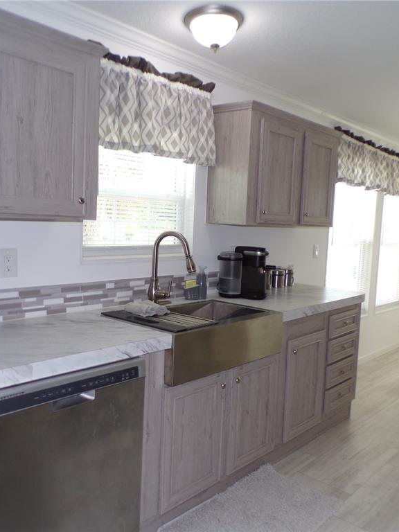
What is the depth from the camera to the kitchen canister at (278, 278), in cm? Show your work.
Edges: (278, 267), (278, 288)
Real span parallel to the image plane ≈ 15.3 cm
Span in pixels = 288 - 267 = 21 px
Focal length ≈ 490 px
Distance = focal length × real span / span in pixels = 490 × 15.3 / 21 = 357.0 cm
